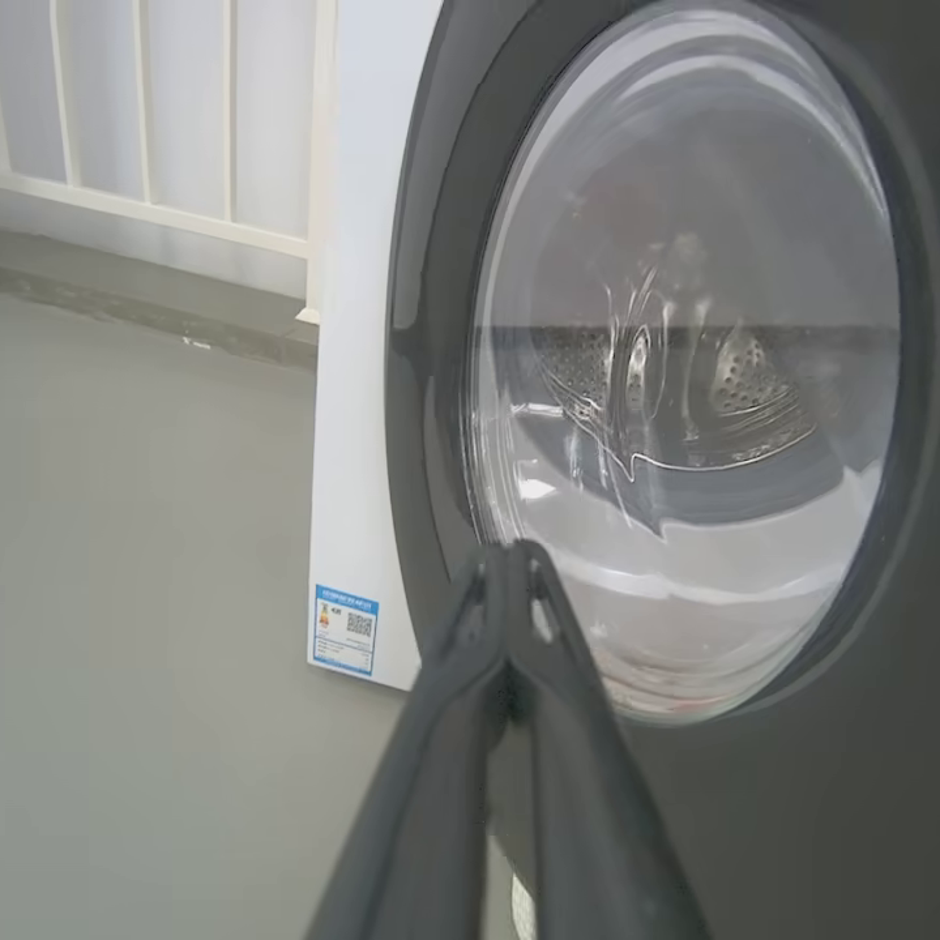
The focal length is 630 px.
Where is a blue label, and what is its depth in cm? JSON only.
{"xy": [345, 631], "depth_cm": 66.4}
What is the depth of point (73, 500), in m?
0.76
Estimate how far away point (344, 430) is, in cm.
55.3
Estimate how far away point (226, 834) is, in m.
0.51
